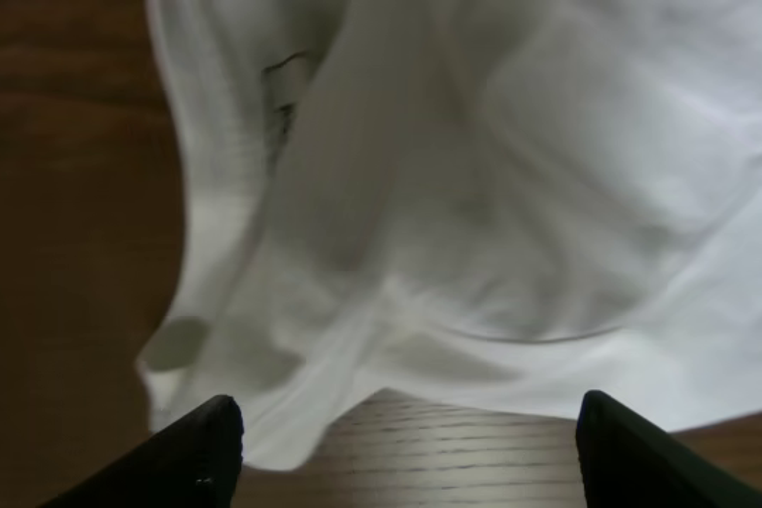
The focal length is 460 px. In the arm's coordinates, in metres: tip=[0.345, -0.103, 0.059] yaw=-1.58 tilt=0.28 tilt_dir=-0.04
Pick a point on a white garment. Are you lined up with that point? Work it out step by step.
White garment: pixel (445, 212)
Going straight down, the gripper lands at: (395, 322)
Error right in the image ≈ 0.017 m
Error up in the image ≈ 0.037 m
Image right, in the arm's axes = (cos(yaw), sin(yaw)) = (cos(-1.58), sin(-1.58)) = (-0.009, -1.000)
Image up, in the arm's axes = (-sin(yaw), cos(yaw)) = (1.000, -0.009)
Move = error right × image right + error up × image up = 0.017 × (-0.009, -1.000) + 0.037 × (1.000, -0.009) = (0.037, -0.017) m
Target = tip + move = (0.345, -0.103) + (0.037, -0.017) = (0.382, -0.120) m
Distance to move = √(0.037² + (-0.017)²) = 0.041 m
Lined up (within 0.02 m)? 0.041 ≥ 0.02, so no
